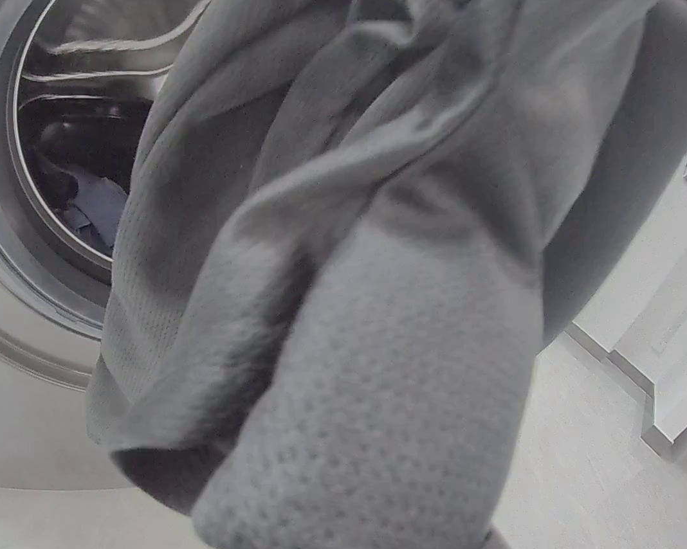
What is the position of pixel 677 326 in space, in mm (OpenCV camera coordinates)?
(2136, 389, 1532)

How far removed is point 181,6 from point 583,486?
140.1 centimetres

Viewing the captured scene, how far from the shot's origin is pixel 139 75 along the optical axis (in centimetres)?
34.7

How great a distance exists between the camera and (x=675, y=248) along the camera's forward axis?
152.6cm

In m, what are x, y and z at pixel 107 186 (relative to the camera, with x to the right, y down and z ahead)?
(-0.245, -0.086, 0.303)

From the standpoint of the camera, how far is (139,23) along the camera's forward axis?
314 mm

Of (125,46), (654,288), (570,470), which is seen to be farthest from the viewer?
(654,288)

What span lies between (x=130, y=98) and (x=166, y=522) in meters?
0.55

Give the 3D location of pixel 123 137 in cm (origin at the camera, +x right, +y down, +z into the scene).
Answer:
(-28.1, -16.6, 36.6)

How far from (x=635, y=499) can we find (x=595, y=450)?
23.5 centimetres

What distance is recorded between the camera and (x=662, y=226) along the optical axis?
5.187 feet

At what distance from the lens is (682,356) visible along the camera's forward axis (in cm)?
141.6

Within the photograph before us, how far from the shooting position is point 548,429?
37.60 inches

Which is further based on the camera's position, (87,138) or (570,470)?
(570,470)

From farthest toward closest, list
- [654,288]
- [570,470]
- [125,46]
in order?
[654,288], [570,470], [125,46]

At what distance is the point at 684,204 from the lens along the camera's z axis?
146.5 cm

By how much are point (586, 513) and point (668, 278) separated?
5.986 feet

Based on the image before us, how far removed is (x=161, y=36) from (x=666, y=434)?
2144 millimetres

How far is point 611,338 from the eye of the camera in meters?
1.81

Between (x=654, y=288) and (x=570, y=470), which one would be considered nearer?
(x=570, y=470)

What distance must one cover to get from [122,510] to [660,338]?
2.69 m

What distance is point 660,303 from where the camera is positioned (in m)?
1.61
